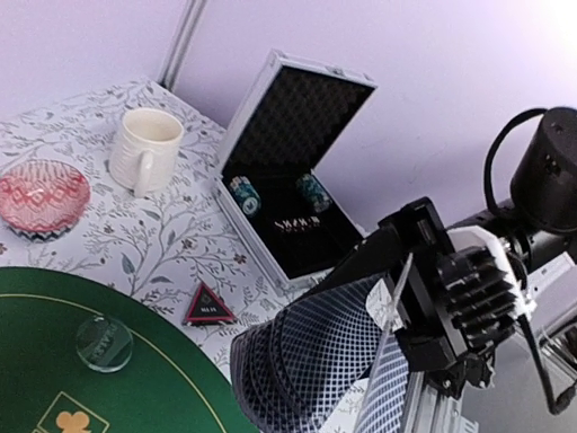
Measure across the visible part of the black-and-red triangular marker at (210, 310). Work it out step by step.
Actual span ≈ 5.2 cm
Edges: (192, 302), (233, 321)
Apparent span = √((233 − 192)² + (321 − 302)²) = 45 px
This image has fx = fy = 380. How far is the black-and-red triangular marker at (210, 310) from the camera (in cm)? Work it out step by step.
Depth = focal length × actual span ÷ apparent span = 380 × 5.2 ÷ 45 = 43.9 cm
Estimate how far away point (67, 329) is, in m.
0.309
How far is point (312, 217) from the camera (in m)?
0.633
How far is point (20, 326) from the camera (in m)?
0.279
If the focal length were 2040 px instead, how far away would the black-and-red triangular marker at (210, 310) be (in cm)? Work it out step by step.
Depth = focal length × actual span ÷ apparent span = 2040 × 5.2 ÷ 45 = 235.7 cm
